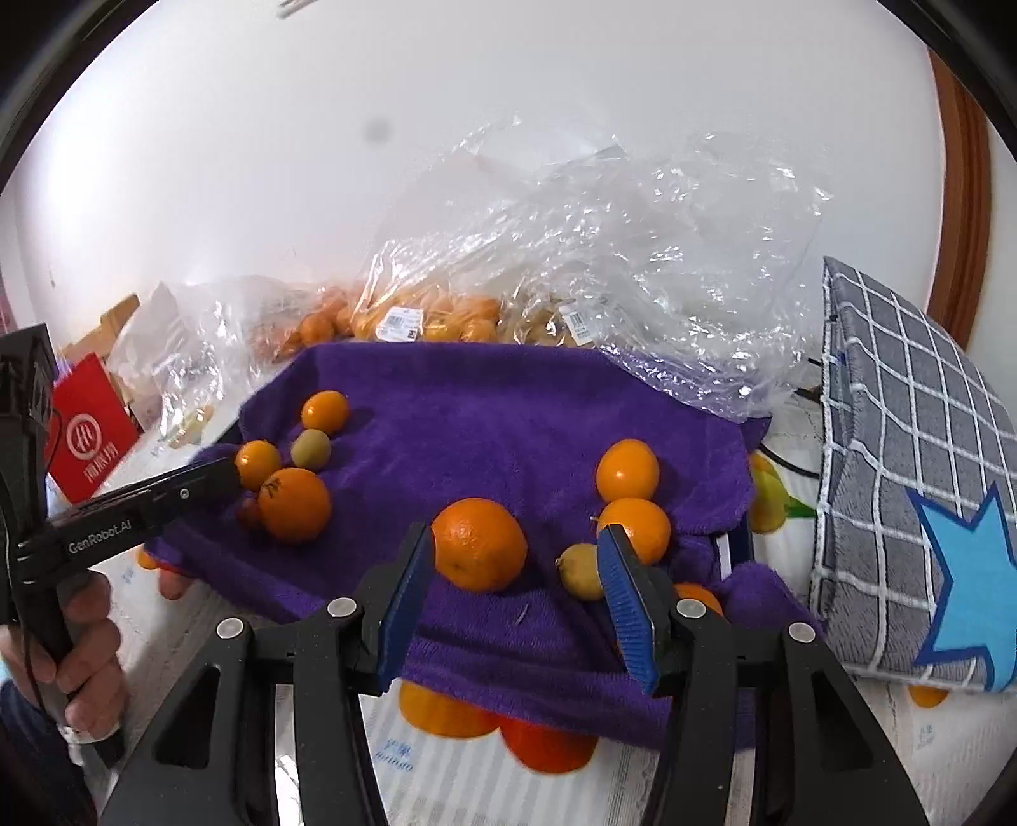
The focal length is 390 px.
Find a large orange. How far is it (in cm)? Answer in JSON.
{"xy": [478, 540], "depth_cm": 14.8}
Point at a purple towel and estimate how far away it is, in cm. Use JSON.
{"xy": [446, 422], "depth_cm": 26.2}
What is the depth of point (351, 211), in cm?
39.9
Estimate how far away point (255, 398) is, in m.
0.257
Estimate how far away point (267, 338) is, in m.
0.345
